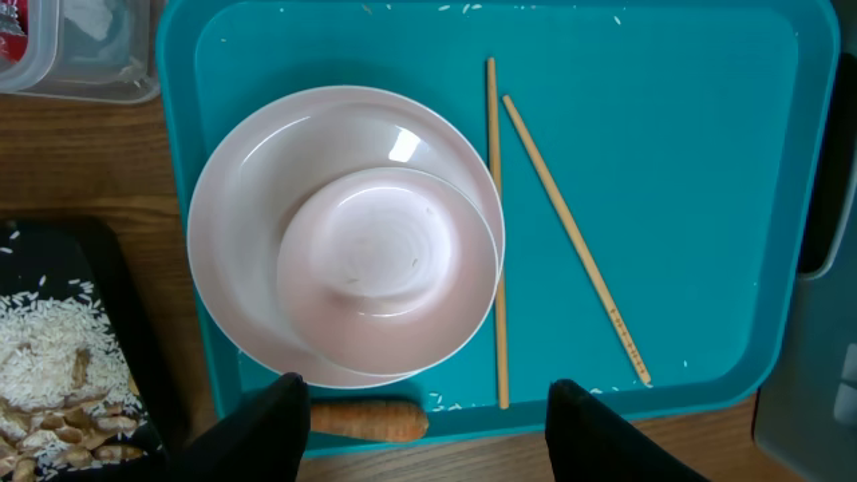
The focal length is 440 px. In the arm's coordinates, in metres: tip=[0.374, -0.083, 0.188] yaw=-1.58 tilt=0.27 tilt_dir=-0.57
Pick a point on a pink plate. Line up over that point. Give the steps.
Pink plate: at (235, 241)
Going straight down, the gripper lands at: (386, 228)
Gap right in the picture ≈ -0.089 m
Gap up in the picture ≈ -0.005 m
Picture right, in the arm's axes = (cos(yaw), sin(yaw)) = (cos(-1.58), sin(-1.58)) = (-0.009, -1.000)
Picture up, in the arm's axes = (-sin(yaw), cos(yaw)) = (1.000, -0.009)
Move = gap right × picture right + gap up × picture up = -0.089 × (-0.009, -1.000) + (-0.005) × (1.000, -0.009) = (-0.004, 0.089) m
New position = tip + move = (0.374, -0.083) + (-0.004, 0.089) = (0.370, 0.006) m
Distance to move = √((-0.004)² + 0.089²) = 0.089 m
Lined up before moving (within 0.02 m)? 0.089 ≥ 0.02, so no
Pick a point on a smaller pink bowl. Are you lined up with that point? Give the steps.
Smaller pink bowl: at (382, 269)
Going straight down, the gripper lands at: (386, 228)
Gap right in the picture ≈ -0.003 m
Gap up in the picture ≈ -0.027 m
Picture right, in the arm's axes = (cos(yaw), sin(yaw)) = (cos(-1.58), sin(-1.58)) = (-0.009, -1.000)
Picture up, in the arm's axes = (-sin(yaw), cos(yaw)) = (1.000, -0.009)
Move = gap right × picture right + gap up × picture up = -0.003 × (-0.009, -1.000) + (-0.027) × (1.000, -0.009) = (-0.027, 0.003) m
New position = tip + move = (0.374, -0.083) + (-0.027, 0.003) = (0.347, -0.080) m
Distance to move = √((-0.027)² + 0.003²) = 0.027 m
Lined up (within 0.02 m)? 0.027 ≥ 0.02, so no
